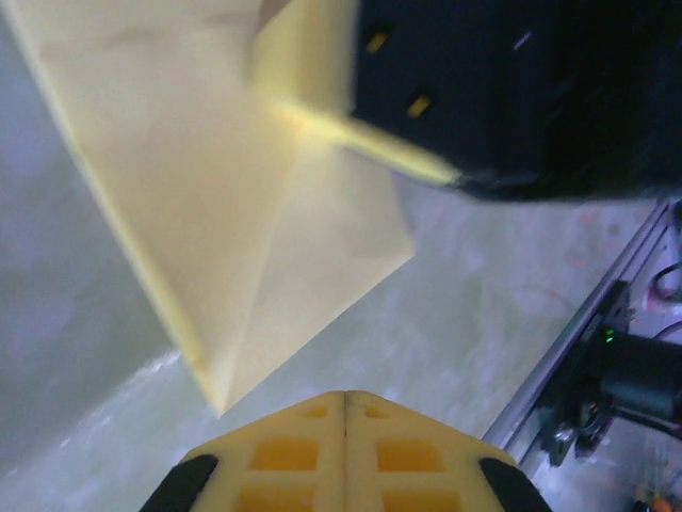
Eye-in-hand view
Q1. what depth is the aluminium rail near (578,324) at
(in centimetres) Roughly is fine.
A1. 35 centimetres from the camera.

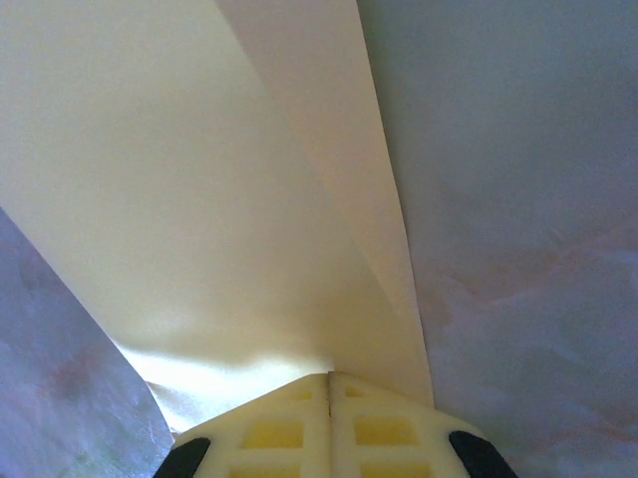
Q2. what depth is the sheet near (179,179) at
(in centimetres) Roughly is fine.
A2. 9 centimetres from the camera.

